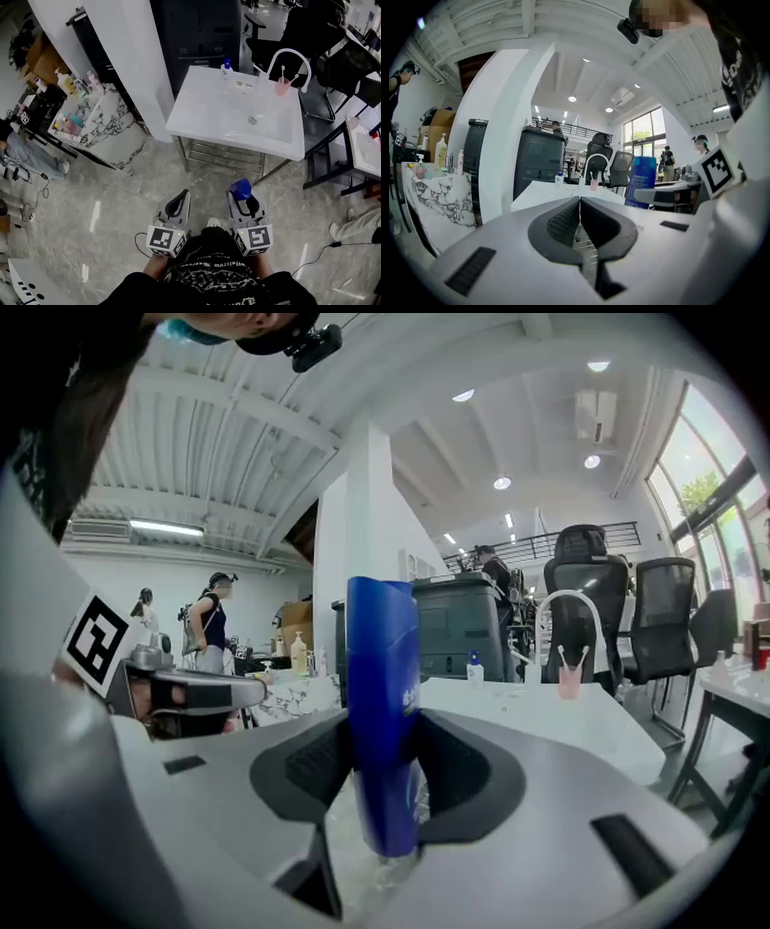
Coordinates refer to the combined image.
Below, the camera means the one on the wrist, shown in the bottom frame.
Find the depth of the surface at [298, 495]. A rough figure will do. 6 ft
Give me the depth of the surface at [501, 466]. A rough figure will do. 12 ft
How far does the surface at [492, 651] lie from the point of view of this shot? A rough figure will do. 3 ft
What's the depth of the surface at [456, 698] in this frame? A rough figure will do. 2 ft
